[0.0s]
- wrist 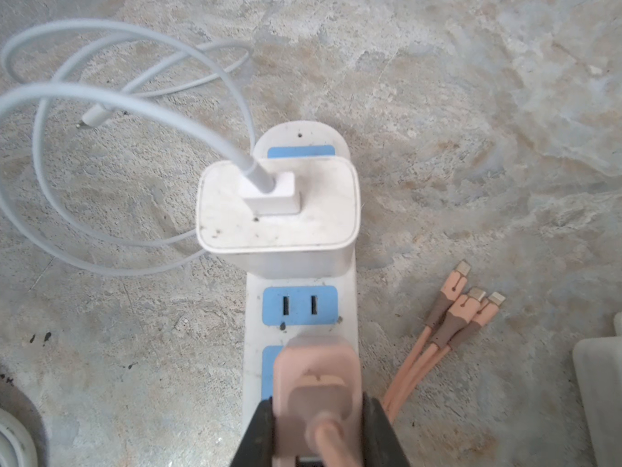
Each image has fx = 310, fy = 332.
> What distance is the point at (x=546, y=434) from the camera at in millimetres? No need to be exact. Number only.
143
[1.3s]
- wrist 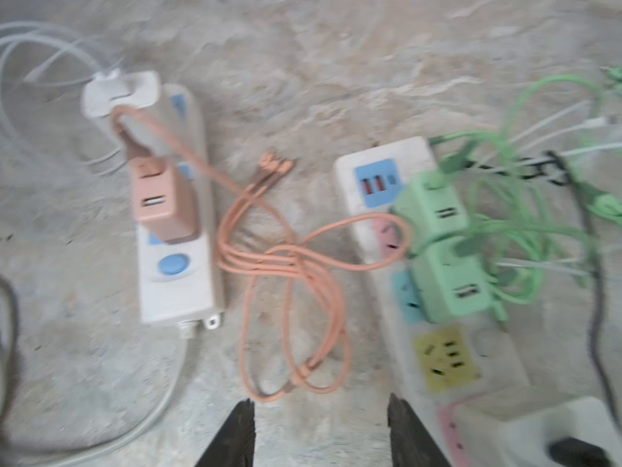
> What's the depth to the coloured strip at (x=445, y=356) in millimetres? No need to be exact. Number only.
199
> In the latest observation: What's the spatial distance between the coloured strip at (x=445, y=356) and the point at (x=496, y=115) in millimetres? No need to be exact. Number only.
227
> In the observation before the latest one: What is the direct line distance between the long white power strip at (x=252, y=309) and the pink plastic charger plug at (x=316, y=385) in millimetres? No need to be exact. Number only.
62
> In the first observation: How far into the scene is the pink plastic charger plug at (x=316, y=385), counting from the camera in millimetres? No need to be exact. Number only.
84
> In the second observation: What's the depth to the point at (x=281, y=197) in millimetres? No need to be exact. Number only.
272
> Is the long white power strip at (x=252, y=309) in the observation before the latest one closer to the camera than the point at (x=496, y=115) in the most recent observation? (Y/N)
Y.
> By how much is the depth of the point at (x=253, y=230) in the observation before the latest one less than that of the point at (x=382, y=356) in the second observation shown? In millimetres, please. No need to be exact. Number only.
141
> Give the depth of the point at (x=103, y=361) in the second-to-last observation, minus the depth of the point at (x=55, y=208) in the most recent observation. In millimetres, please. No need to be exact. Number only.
-106
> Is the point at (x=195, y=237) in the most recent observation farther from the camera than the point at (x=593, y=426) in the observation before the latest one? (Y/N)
Y.
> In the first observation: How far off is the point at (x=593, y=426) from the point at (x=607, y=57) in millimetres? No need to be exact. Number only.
204
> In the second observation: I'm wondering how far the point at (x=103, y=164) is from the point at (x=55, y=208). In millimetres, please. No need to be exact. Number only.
51
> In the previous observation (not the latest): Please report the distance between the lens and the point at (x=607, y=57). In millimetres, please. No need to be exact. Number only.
191
